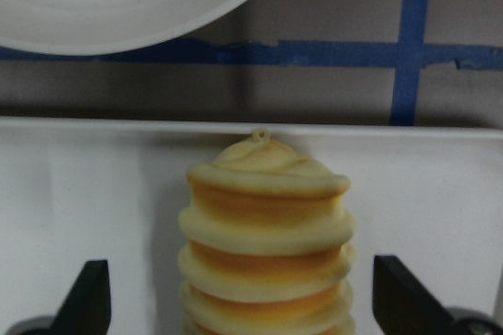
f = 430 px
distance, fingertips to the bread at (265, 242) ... 2.6 centimetres.
